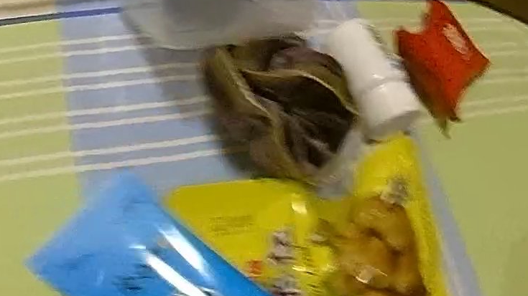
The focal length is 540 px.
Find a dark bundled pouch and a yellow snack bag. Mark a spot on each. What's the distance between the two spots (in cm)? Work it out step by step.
Dark bundled pouch: pixel (280, 99), depth ≈ 17.1 cm
Yellow snack bag: pixel (366, 243), depth ≈ 17.5 cm
Offset in the image plane ≈ 5.6 cm
Depth offset = 17.5 − 17.1 = 0.4 cm
Total distance = √(offset in the image plane² + depth offset²) = √(5.6² + 0.4²) = 5.6 cm
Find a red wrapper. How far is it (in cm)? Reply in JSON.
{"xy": [442, 60], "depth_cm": 21.6}
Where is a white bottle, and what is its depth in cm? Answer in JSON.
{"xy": [373, 78], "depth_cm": 20.3}
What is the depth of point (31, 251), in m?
0.176
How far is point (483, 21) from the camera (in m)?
0.269
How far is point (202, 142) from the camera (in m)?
0.205
